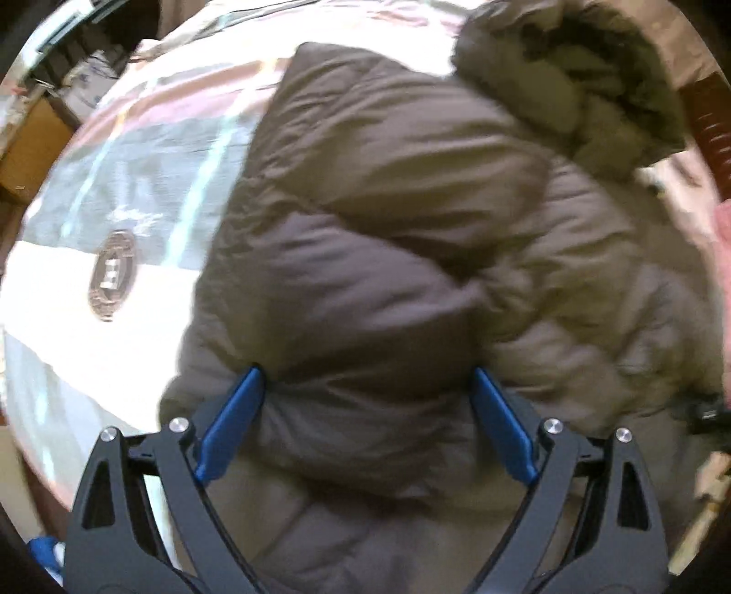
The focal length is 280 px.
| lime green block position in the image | Not in this picture. |
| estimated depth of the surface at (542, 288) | 0.098 m. |
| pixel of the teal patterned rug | Not visible. |
